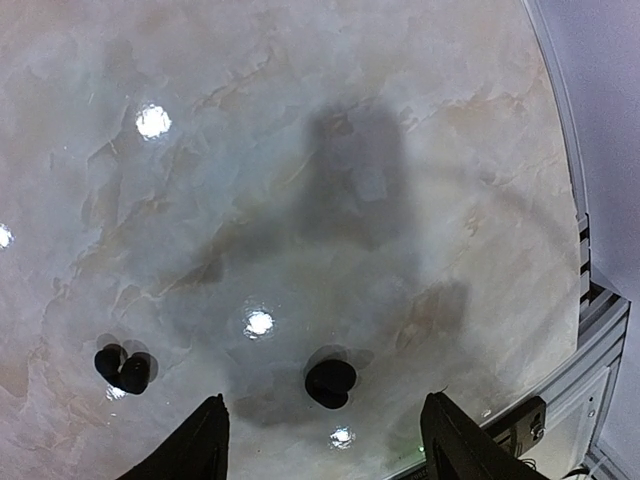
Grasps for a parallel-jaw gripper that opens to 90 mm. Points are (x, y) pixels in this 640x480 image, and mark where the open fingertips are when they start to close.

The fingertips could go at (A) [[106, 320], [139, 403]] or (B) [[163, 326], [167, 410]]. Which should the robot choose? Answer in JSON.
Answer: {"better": "A", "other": "slips"}

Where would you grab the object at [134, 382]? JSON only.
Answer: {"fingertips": [[112, 327], [136, 399]]}

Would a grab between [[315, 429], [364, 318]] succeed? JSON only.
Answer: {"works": true}

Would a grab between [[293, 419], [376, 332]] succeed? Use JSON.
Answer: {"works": true}

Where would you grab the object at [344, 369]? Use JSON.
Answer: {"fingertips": [[308, 350], [352, 405]]}

